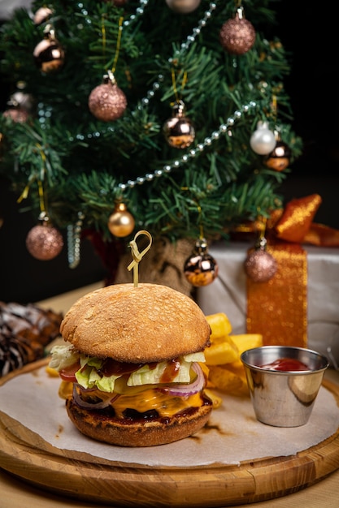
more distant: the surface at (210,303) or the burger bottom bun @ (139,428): the surface at (210,303)
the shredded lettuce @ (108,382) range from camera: 69.2 centimeters
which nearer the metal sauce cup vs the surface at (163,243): the metal sauce cup
